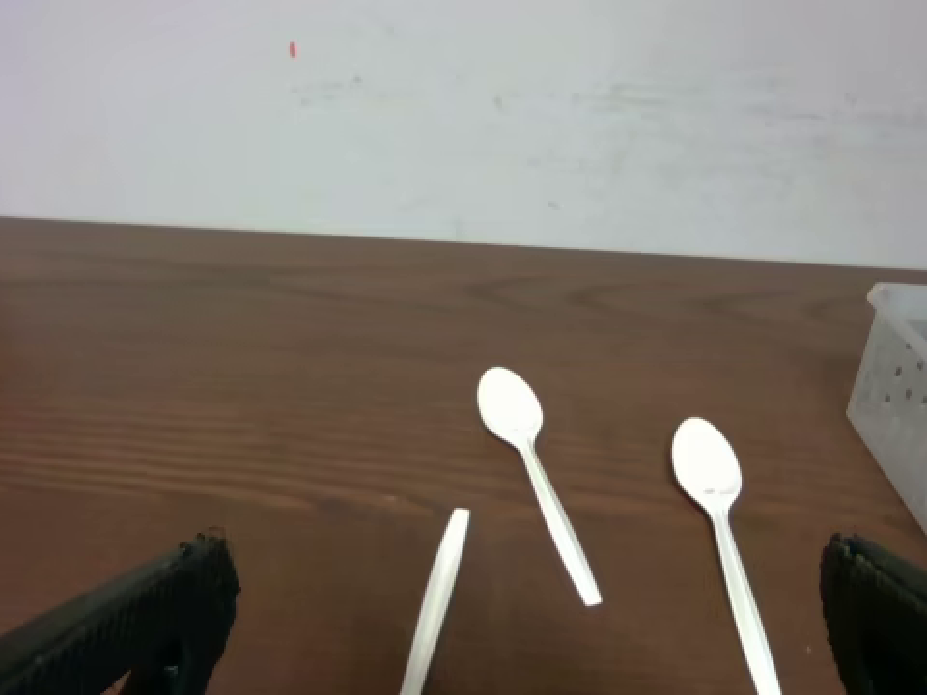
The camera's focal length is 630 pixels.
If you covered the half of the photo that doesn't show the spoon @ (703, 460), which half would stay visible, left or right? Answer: Right
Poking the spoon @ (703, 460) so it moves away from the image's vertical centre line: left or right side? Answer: Left
